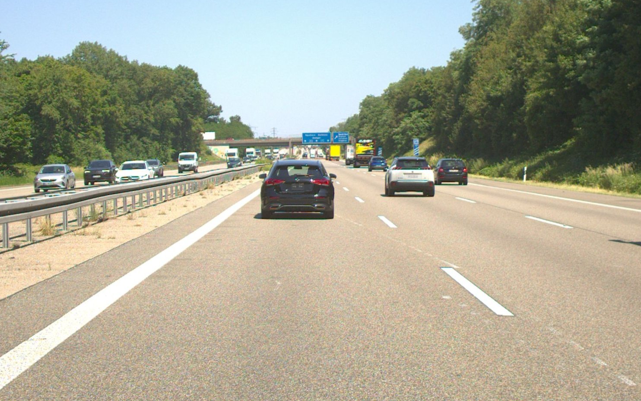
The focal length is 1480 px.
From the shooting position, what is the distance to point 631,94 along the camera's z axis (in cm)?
7873

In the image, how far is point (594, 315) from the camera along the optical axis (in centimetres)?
1372

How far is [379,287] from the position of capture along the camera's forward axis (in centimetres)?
1660

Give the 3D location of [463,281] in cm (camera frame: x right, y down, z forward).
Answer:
(167, 93, 1730)

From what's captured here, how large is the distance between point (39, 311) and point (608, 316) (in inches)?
210

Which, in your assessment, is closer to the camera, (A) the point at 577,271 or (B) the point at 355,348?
(B) the point at 355,348

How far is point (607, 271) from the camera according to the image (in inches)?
740

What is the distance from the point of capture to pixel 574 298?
1531cm

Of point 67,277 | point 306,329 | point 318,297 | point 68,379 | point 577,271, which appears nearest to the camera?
point 68,379

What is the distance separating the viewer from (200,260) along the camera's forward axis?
20.3m

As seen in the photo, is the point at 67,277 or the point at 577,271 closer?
the point at 67,277

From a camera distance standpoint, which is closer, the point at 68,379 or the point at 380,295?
the point at 68,379

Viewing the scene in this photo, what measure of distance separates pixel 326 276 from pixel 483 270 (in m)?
2.38

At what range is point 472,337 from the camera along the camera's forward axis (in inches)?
477

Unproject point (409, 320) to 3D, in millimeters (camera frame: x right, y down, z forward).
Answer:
(795, 1066, 13251)

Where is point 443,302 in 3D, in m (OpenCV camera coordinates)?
(1.25, 1.02, 14.95)

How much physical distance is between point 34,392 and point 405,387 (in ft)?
7.69

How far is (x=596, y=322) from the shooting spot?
1318 cm

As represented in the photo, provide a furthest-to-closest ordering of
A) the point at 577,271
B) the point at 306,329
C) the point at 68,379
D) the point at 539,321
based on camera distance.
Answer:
the point at 577,271, the point at 539,321, the point at 306,329, the point at 68,379

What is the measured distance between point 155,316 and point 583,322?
12.7 feet

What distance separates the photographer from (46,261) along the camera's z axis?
2016cm

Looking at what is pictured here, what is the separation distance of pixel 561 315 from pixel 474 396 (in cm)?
474

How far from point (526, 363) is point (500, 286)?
6.27 metres
